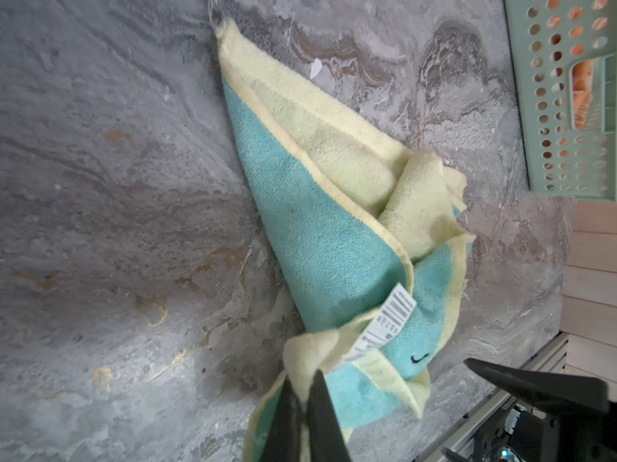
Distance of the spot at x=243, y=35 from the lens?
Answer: Its depth is about 0.135 m.
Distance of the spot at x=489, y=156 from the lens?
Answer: Its depth is about 0.292 m.
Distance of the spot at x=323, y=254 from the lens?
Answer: Its depth is about 0.149 m.
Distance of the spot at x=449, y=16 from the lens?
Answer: Its depth is about 0.228 m.
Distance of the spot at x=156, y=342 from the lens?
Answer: Its depth is about 0.126 m.
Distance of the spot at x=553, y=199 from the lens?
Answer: Its depth is about 0.428 m.
